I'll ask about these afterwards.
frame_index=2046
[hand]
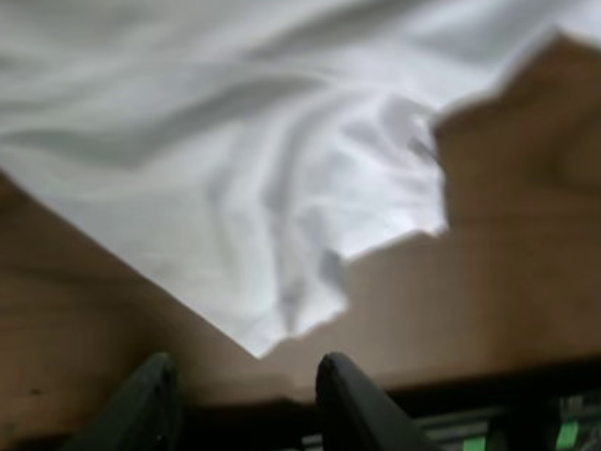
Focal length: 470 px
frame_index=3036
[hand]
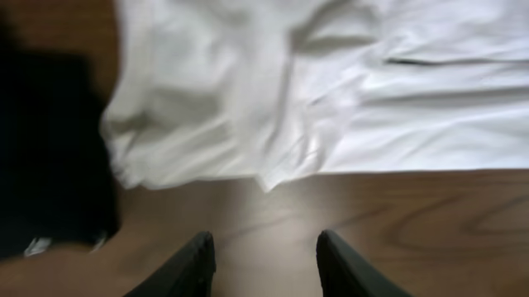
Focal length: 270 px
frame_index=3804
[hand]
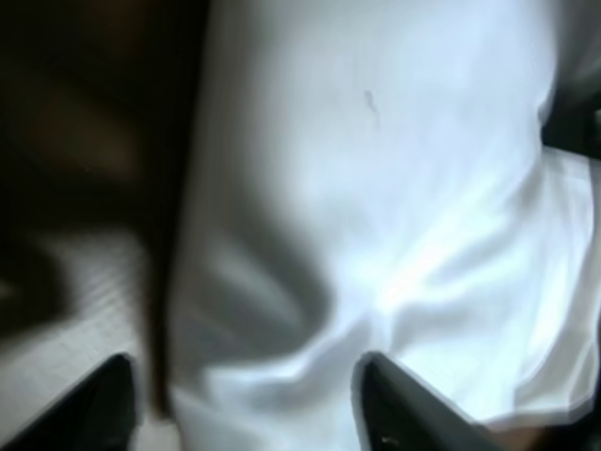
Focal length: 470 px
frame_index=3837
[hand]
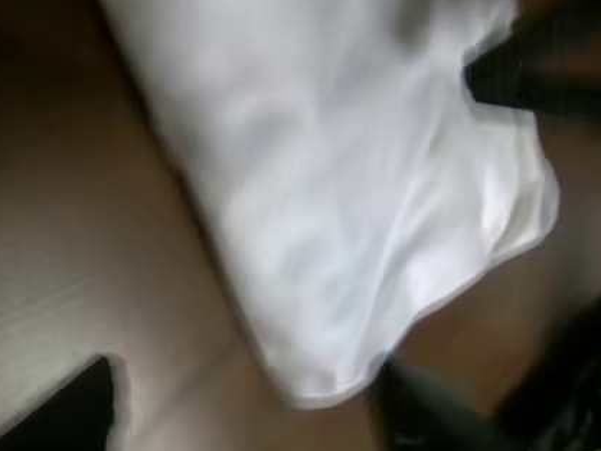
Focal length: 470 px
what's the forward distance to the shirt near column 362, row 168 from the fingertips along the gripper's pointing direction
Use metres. Something like 0.146 meters.
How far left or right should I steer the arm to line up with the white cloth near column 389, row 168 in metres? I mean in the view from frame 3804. It's 0.044 meters right.
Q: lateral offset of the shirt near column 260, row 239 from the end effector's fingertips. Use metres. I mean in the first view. For the shirt near column 260, row 239: 0.007 meters right.
